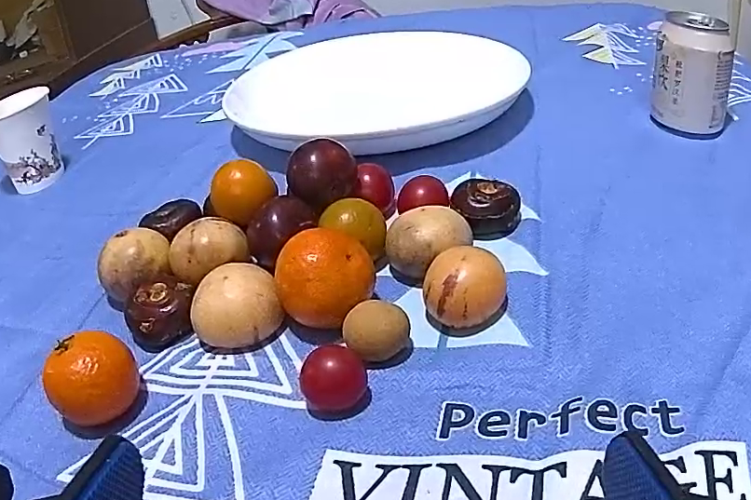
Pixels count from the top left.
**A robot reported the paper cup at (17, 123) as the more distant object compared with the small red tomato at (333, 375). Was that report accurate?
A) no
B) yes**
B)

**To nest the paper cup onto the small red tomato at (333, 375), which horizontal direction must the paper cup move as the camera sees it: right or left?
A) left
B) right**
B)

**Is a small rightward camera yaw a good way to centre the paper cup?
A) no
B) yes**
A)

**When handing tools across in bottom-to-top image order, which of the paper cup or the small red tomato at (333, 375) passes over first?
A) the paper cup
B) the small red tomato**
B)

